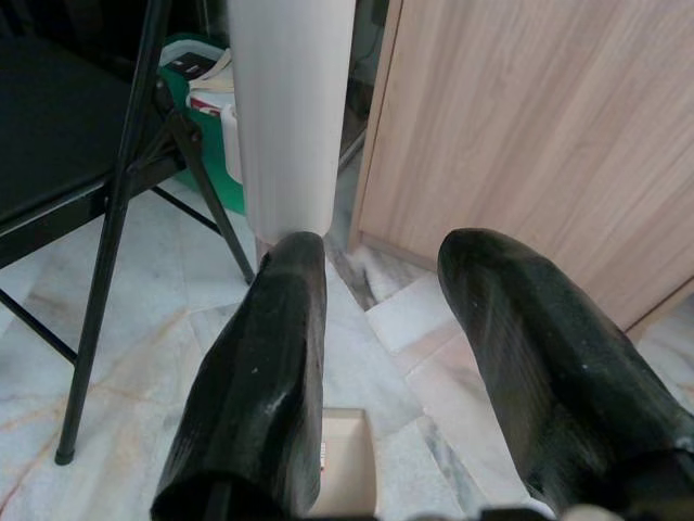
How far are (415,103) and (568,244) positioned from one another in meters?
0.344

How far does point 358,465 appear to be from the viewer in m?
0.686

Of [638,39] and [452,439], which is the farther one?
[452,439]

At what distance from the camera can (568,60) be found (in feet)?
1.804

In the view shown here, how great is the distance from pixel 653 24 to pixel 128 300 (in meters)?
0.911

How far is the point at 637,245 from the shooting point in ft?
2.219

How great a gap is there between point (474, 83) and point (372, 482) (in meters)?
0.584

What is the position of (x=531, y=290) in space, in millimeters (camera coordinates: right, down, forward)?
(29, 5, 68)

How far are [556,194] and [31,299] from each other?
37.22 inches

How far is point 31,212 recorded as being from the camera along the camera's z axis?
0.438 m

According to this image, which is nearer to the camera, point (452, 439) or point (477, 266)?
point (477, 266)

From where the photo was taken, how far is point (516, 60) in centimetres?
57.5

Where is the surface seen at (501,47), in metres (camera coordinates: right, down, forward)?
(0.200, -0.275, 0.573)

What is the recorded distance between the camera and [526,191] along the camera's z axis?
2.289 ft

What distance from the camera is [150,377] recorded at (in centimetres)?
75.3

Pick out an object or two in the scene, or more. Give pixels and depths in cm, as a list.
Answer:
- dustpan handle [286,121]: 9.3 cm

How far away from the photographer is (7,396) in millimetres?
703

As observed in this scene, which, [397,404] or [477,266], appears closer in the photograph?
[477,266]
